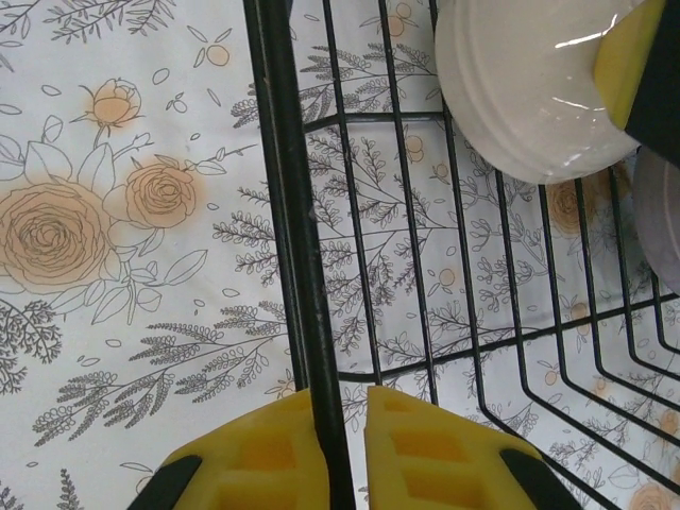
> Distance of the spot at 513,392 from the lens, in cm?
22.4 cm.
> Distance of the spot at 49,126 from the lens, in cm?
15.4 cm.
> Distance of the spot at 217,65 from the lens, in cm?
17.7 cm.
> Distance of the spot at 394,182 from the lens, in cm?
20.4 cm.
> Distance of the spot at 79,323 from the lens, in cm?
15.5 cm.
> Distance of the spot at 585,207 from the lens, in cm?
24.8 cm.
